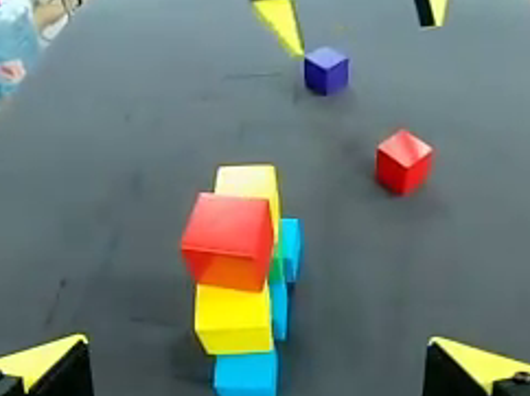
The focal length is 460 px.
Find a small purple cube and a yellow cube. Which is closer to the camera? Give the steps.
Small purple cube: at (325, 66), depth ≈ 40.7 cm
Yellow cube: at (231, 318), depth ≈ 18.7 cm
Depths: 18.7 < 40.7
Closer: yellow cube
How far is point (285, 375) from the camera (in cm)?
25.3
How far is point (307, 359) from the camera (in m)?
0.258
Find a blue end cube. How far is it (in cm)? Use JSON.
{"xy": [246, 379], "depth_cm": 22.4}
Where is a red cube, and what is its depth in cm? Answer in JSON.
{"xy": [401, 156], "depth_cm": 32.1}
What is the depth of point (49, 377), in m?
0.082
